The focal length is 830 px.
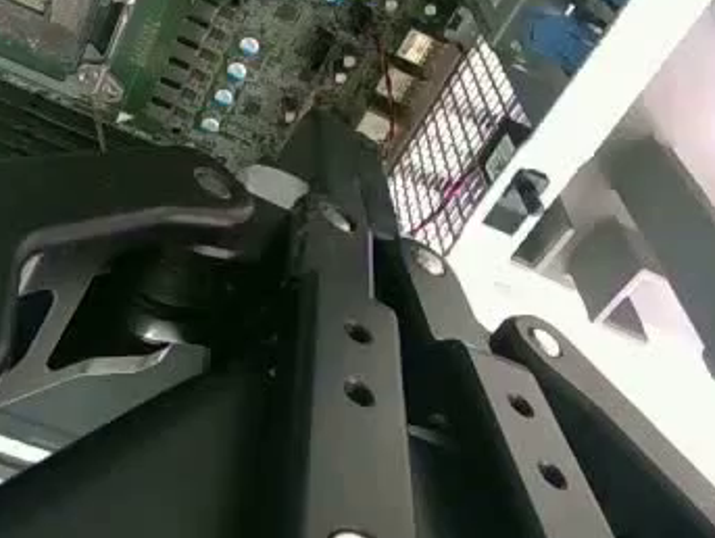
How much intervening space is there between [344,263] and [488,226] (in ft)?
0.381

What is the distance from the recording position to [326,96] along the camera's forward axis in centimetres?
35.8

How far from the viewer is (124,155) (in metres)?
0.109

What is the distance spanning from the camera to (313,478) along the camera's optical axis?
73mm

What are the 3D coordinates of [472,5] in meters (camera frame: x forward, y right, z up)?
(0.271, 0.038, 0.087)

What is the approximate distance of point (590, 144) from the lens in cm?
20.8

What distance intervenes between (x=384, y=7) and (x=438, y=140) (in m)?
0.069

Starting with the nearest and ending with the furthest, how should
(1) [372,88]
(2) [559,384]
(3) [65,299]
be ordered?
1. (3) [65,299]
2. (2) [559,384]
3. (1) [372,88]

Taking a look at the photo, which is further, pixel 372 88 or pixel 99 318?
pixel 372 88

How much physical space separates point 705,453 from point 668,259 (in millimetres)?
232

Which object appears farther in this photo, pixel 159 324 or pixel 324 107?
pixel 324 107

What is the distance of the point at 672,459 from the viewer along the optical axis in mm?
112

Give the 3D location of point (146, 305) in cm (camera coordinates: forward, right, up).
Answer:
(10.9, -2.8, -0.5)

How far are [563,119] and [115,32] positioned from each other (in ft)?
0.678

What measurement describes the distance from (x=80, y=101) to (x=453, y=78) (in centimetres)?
16.3

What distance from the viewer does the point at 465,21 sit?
31.1cm

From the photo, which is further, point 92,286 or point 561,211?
point 561,211

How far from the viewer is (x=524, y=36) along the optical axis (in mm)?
231

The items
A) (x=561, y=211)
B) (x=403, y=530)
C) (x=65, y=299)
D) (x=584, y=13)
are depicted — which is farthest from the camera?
(x=561, y=211)

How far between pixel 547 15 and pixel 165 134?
197mm

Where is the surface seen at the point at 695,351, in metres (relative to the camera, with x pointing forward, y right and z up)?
(0.482, 0.186, -0.045)

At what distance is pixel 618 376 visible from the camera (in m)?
0.490

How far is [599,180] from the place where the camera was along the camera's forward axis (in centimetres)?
40.6
